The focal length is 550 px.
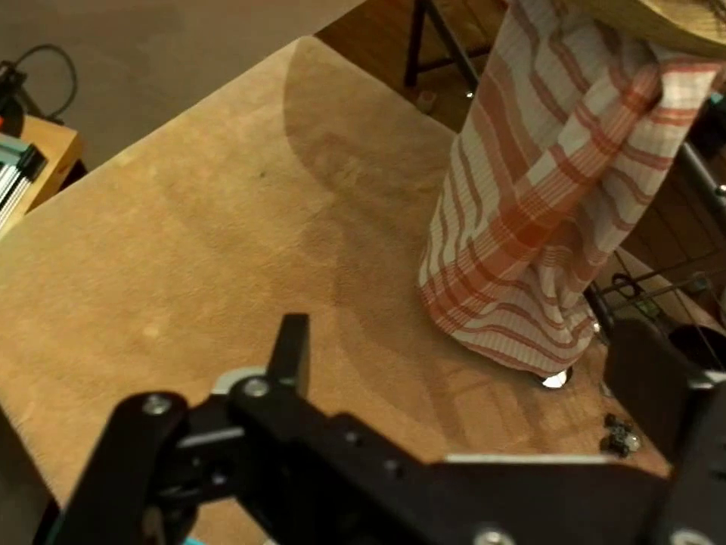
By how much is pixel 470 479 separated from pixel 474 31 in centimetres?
77.3

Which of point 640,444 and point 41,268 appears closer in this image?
point 640,444

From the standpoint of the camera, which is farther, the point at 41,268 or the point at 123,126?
the point at 123,126

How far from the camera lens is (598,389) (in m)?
0.597

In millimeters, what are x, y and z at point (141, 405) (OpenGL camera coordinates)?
(-42, -25, -105)

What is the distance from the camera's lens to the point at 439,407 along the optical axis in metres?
0.588

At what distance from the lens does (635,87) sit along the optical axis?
0.330 metres

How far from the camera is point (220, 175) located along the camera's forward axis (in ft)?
2.290

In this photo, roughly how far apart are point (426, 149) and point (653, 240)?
0.960 ft

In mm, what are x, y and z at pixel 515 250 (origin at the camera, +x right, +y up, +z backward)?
(121, 18, -446)

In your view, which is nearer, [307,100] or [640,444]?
[640,444]

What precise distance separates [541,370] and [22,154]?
2.219ft

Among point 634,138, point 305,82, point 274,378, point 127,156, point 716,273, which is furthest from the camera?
point 305,82

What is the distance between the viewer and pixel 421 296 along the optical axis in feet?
1.934

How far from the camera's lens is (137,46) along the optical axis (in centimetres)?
157.5

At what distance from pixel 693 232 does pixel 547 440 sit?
0.312m

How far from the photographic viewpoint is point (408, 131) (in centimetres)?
72.9

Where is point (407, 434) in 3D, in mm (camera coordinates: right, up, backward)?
(46, -168, -576)

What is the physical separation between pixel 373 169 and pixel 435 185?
0.081 metres

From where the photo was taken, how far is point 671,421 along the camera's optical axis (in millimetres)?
129

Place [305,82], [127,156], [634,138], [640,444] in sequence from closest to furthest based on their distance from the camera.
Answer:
[634,138] < [640,444] < [127,156] < [305,82]

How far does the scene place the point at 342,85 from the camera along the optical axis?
75.9cm

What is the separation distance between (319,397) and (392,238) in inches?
8.13
